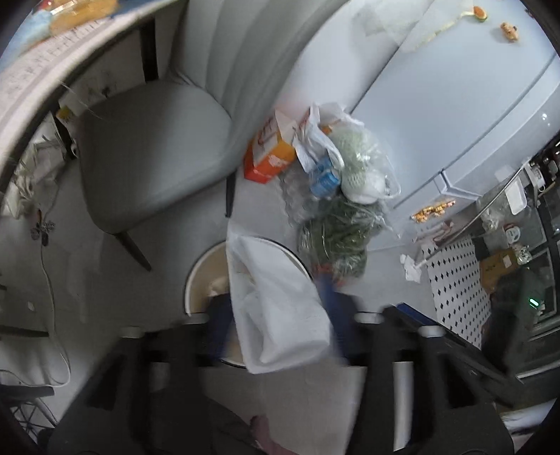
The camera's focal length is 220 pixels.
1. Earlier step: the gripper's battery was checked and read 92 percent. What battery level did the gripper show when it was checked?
The gripper's battery read 92 percent.
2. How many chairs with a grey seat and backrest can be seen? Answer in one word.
One
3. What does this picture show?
A robot's gripper holds a crumpled white item over a round bin on a grey floor, near a grey chair, a table and some plastic bags.
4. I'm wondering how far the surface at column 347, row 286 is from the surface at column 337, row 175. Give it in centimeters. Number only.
51.5
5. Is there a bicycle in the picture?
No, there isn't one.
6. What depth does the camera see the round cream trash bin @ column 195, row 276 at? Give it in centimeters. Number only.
34.9
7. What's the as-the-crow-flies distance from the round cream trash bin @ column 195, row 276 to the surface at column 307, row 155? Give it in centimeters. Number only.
59.9
